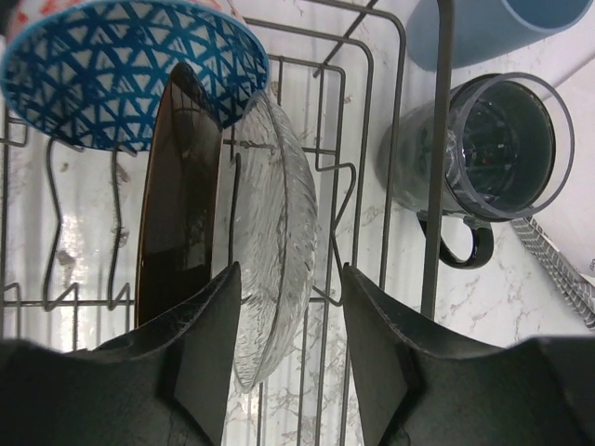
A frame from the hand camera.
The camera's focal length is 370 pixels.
Query: To move the dish rack at [118, 296] away from the middle of the image, do I slide it left or right?
Result: Left.
Query: One statement says the light blue cup at [493, 28] is right of the image centre; another says it is left. Which should be rejected, the first or the second?
Result: The second.
Query: Moving the dish rack at [118, 296] away from the photo's centre by pulling: which side is the puller on, left or right?
Result: Left.
Query: If the image were rotated by two quarter turns, would the light blue cup at [493, 28] sit on the right or left?
Result: Left.
